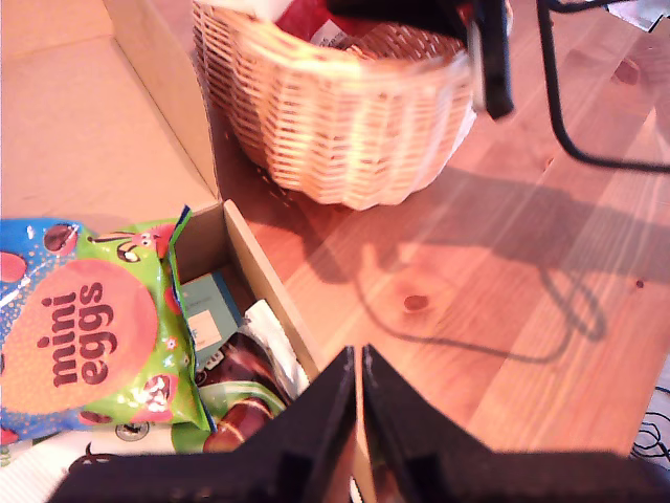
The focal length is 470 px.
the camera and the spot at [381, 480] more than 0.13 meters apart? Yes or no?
no
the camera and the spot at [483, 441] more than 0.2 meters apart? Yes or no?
yes
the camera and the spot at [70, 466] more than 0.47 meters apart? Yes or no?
no
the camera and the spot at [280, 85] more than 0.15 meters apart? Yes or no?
yes
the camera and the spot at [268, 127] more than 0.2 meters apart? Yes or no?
yes
